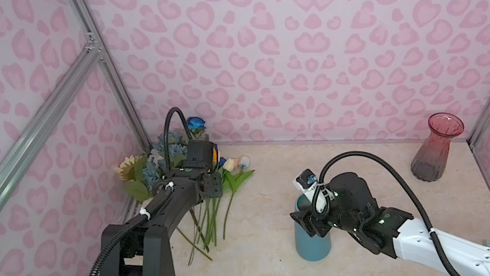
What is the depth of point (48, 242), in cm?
79.1
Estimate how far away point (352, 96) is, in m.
1.121
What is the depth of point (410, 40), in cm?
98.0
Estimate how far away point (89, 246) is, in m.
0.940
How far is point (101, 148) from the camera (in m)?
1.004
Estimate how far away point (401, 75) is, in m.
1.064
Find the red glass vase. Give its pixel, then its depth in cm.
(428, 162), 106.2 cm
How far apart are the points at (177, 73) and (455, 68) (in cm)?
84.8
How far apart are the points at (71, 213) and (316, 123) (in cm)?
77.7
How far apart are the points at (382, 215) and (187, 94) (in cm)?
76.4
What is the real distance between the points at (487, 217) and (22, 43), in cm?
127.2
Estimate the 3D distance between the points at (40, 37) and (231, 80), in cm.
48.0
